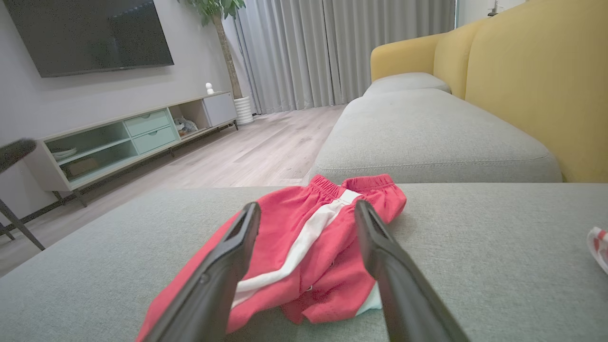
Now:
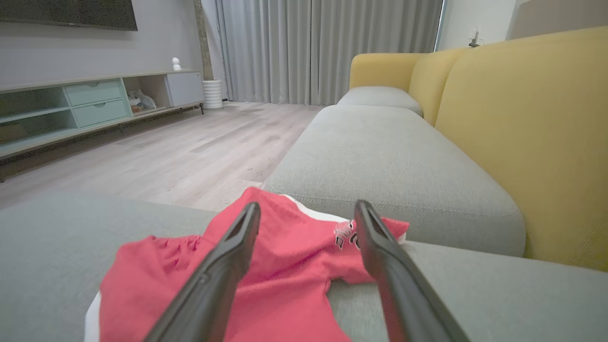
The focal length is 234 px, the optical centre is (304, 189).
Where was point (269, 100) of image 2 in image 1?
[294, 108]
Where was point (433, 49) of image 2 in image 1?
[453, 28]
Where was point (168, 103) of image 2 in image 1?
[207, 124]
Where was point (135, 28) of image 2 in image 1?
[172, 63]
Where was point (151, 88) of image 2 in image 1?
[191, 113]
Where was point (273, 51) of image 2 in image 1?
[293, 61]
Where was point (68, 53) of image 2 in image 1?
[121, 93]
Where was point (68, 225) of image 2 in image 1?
[179, 202]
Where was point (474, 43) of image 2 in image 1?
[493, 13]
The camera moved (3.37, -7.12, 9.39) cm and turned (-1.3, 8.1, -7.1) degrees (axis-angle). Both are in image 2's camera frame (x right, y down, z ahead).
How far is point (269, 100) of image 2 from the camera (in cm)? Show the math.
Same point in image 1: (294, 108)
Lens distortion: small
With the camera's turn undone = (294, 108) rotated by (1.3, -8.1, 7.1) degrees = (271, 98)
Disparity in x = 271 - 269 = 2 px, too small to triangulate
Depth by eye ≈ 370.9 cm
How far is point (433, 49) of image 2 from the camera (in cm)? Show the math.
Same point in image 1: (453, 28)
Lens distortion: too large to triangulate
Depth by eye ≈ 288.4 cm
